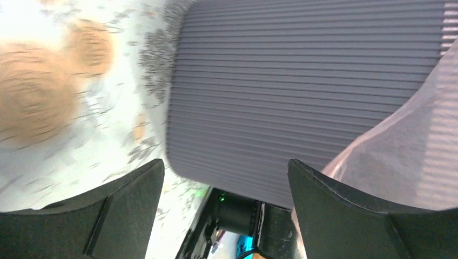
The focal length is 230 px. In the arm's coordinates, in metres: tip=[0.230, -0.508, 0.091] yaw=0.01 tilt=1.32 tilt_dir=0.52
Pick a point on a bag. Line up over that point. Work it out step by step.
Bag: at (410, 156)
Spot straight below the gripper: (131, 146)
Gap right in the picture ≈ 0.019 m
Gap up in the picture ≈ 0.010 m (as if seen from straight overhead; perspective puts the point's pixel below the landing spot)
Picture right, in the arm's axes = (cos(yaw), sin(yaw)) = (cos(0.01), sin(0.01)) = (1.000, 0.010)
Picture up, in the arm's axes = (-sin(yaw), cos(yaw)) = (-0.010, 1.000)
Move = gap right * picture right + gap up * picture up = 0.019 * (1.000, 0.010) + 0.010 * (-0.010, 1.000) = (0.019, 0.010) m
Target = tip + move = (0.230, -0.508) + (0.019, 0.010) = (0.249, -0.498) m
Length of the move = sqrt(0.019^2 + 0.010^2) = 0.021 m
Lined up before moving (within 0.02 m)? 0.021 >= 0.02, so no
